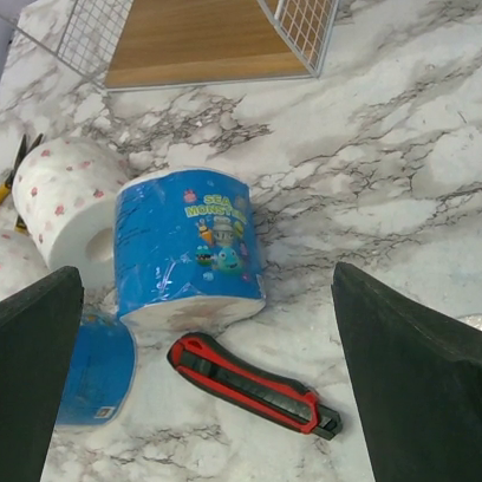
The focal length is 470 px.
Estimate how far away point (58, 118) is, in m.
0.647
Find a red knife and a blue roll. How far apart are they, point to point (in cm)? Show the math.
Red knife: pixel (277, 398), depth ≈ 34.0 cm
Blue roll: pixel (186, 248), depth ≈ 31.8 cm
Gap in the image plane ≈ 12.9 cm
Depth gap = 34.0 - 31.8 = 2.2 cm
Total distance = √(gap in the image plane² + depth gap²) = √(12.9² + 2.2²) = 13.1 cm
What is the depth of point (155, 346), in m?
0.434
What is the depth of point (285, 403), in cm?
33.5
